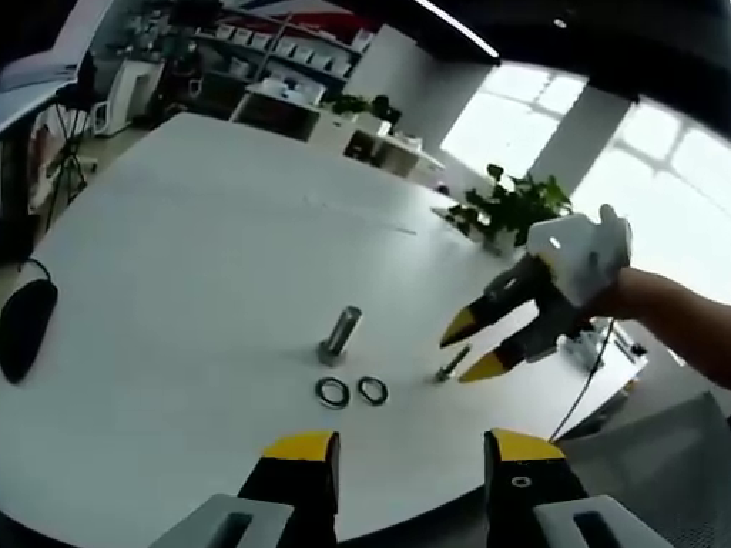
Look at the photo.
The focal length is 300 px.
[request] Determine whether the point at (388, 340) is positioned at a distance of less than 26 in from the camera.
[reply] yes
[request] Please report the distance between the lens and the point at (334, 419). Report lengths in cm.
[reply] approximately 25.8 cm
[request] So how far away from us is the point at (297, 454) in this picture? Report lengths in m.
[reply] approximately 0.083 m
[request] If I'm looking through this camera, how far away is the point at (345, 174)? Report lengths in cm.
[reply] approximately 92.7 cm
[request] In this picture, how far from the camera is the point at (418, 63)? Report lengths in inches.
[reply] approximately 172.5 in
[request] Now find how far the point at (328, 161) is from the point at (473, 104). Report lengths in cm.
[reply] approximately 388.2 cm
